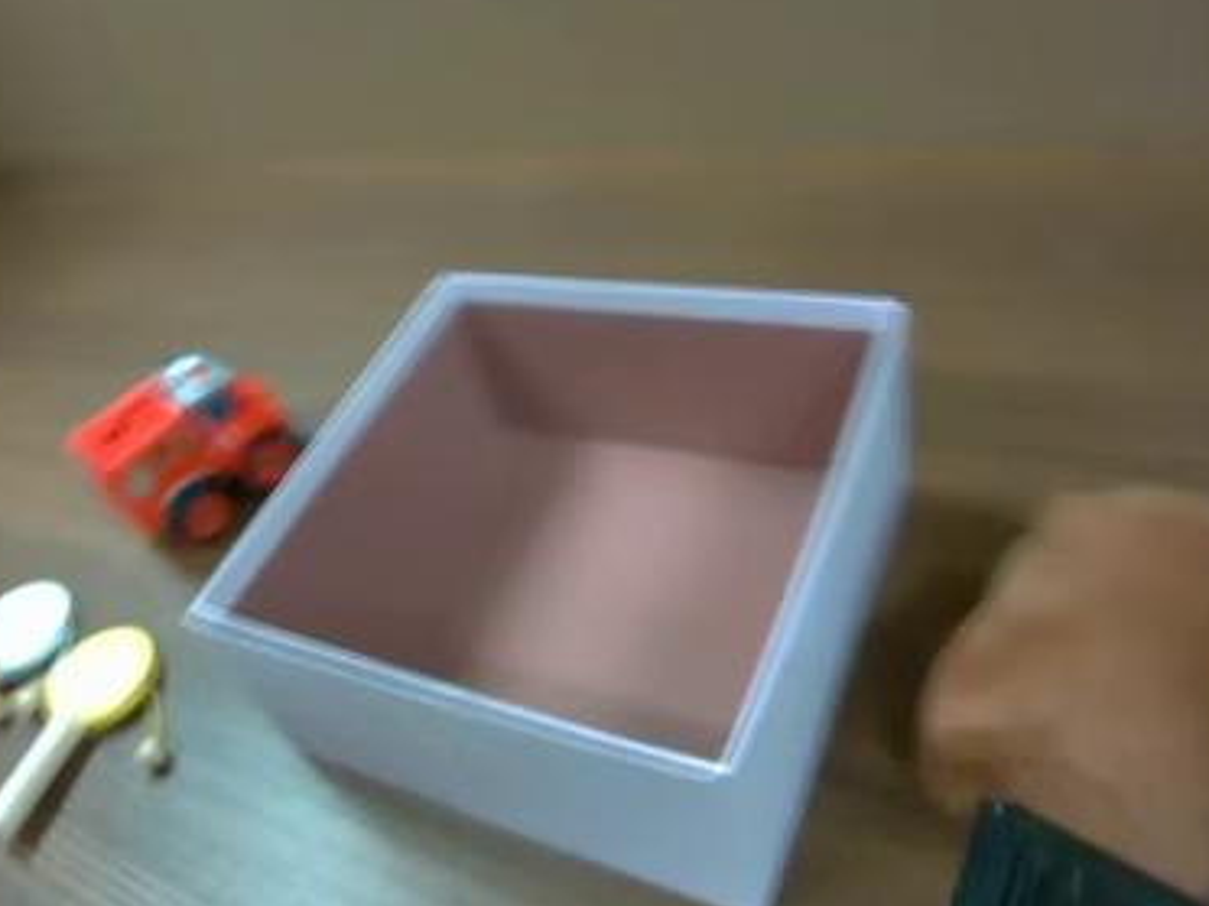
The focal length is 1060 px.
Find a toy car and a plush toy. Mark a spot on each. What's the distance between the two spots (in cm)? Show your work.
Toy car: pixel (186, 446), depth ~ 49.8 cm
Plush toy: pixel (1109, 657), depth ~ 26.5 cm
Gap across the image ~ 29.9 cm
Depth gap = 49.8 - 26.5 = 23.3 cm
Distance = sqrt(gap across the image**2 + depth gap**2) = sqrt(29.9**2 + 23.3**2) = 37.9 cm
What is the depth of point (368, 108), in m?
0.77
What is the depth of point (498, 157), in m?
0.72
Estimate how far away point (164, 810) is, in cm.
41.7
